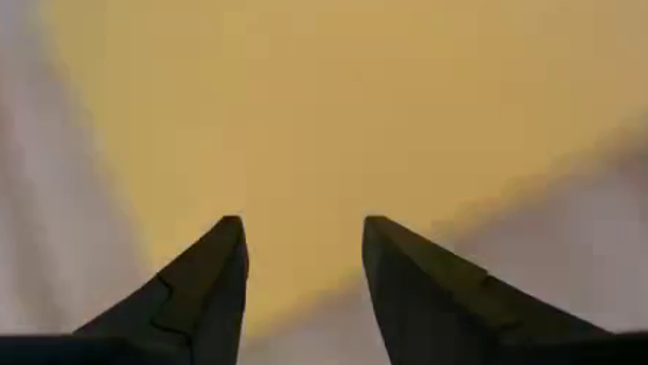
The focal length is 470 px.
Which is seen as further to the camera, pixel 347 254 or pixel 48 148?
pixel 48 148

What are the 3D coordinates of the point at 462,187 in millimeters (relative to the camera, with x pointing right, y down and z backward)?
(54, 2, -194)

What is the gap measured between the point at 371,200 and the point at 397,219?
0.043 ft

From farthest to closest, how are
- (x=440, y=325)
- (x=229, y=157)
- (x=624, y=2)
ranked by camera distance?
(x=229, y=157) > (x=624, y=2) > (x=440, y=325)

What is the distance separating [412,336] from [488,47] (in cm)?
14.2

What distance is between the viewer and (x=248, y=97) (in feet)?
0.727

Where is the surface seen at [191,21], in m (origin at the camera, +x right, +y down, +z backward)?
(-0.068, -0.083, -0.231)

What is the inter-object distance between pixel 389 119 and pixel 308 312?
0.304ft

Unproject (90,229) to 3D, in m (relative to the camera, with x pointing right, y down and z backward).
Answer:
(-0.133, 0.027, -0.254)

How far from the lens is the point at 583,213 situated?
184 mm

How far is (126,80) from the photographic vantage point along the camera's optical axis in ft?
0.806

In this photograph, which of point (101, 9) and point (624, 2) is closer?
point (624, 2)

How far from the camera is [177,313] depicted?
0.060 meters

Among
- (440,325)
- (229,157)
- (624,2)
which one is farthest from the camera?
(229,157)

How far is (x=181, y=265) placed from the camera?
75mm

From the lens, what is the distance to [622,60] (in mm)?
177

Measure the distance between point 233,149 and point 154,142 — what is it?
4.9 cm

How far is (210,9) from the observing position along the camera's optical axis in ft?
0.748

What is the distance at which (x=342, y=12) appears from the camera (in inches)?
8.17

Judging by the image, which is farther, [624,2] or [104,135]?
[104,135]

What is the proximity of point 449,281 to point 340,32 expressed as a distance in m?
0.157

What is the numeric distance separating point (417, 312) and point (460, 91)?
0.434 ft

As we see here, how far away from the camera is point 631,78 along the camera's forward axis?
17.7 cm
